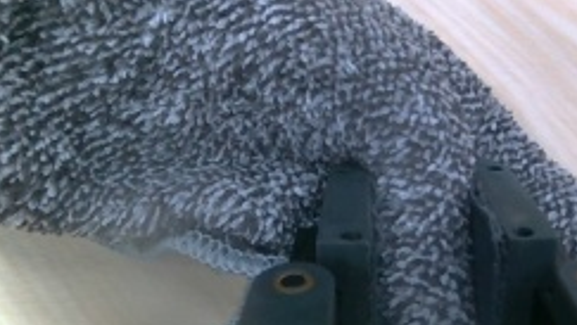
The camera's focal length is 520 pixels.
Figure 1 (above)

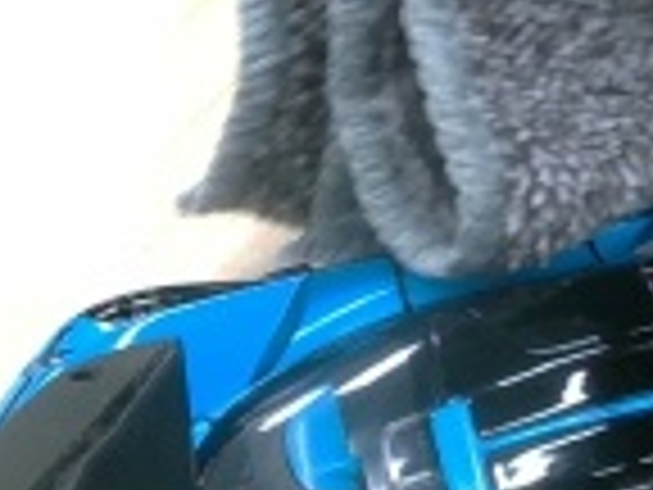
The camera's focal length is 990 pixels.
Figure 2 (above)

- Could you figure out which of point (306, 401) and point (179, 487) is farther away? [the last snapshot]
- Point (306, 401) is further away.
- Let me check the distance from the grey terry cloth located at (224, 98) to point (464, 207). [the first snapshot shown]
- Around 45 mm.
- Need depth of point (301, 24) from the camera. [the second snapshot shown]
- I'd say 116 mm.
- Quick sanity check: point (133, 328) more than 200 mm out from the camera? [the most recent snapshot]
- no
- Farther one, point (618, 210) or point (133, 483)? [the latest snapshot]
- Point (618, 210) sits farther back.
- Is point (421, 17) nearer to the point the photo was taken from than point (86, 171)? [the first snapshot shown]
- no
